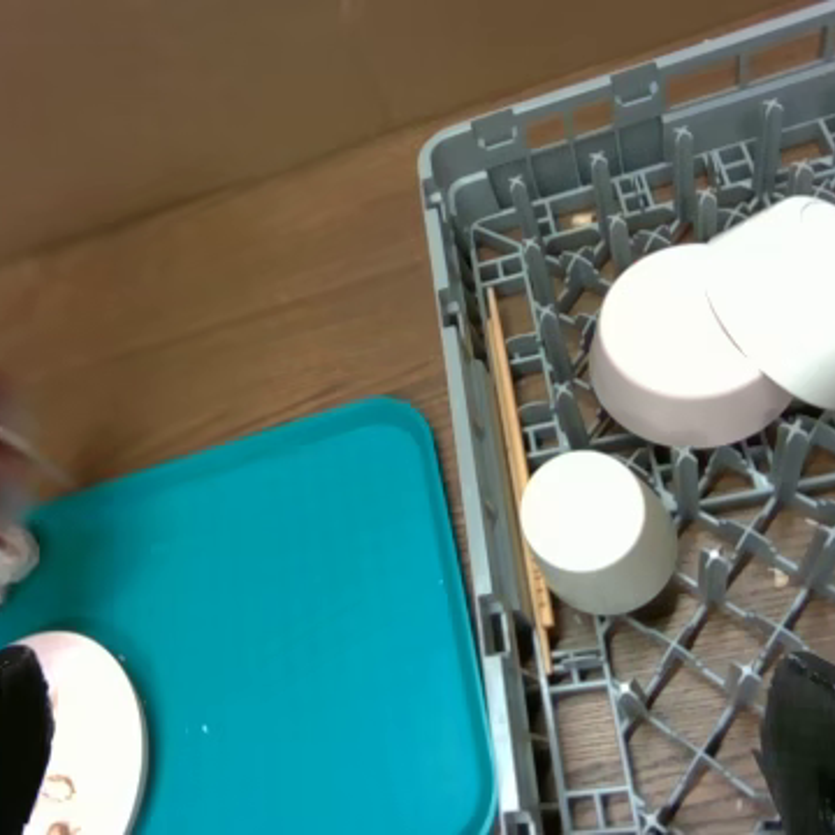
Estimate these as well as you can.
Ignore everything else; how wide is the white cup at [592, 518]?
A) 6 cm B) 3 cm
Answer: A)
